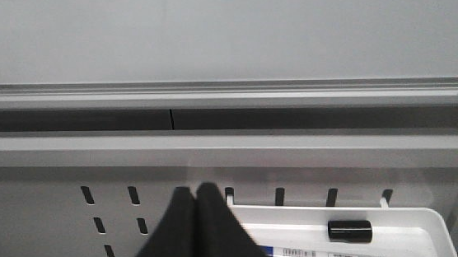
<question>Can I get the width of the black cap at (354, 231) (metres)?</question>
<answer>0.016 m.</answer>
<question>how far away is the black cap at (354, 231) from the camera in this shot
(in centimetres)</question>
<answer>30.9 cm.</answer>
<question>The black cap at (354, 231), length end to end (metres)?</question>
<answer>0.032 m.</answer>
